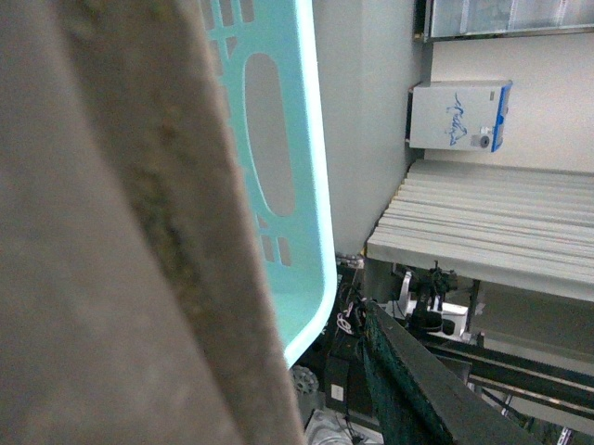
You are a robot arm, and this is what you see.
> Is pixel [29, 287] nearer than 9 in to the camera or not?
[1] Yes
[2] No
[1]
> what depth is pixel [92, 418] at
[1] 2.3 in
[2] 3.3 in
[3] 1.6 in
[2]
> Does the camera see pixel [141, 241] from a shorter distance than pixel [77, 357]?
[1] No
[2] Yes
[1]
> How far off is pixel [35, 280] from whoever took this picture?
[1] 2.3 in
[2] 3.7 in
[2]
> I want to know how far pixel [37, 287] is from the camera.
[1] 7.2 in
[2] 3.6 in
[2]
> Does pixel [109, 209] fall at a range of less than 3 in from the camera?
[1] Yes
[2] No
[2]
